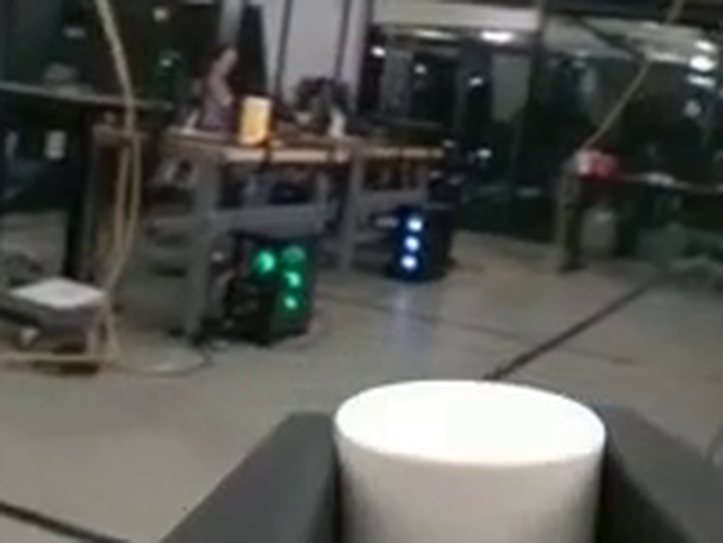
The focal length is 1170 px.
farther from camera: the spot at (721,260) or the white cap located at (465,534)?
The spot at (721,260)

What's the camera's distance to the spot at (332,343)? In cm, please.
493.3 cm

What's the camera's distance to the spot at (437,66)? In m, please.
5.999 m

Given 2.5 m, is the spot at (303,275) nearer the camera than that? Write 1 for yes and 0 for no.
0

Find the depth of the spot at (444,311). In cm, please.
576.7 cm

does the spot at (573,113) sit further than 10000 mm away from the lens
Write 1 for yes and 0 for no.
0

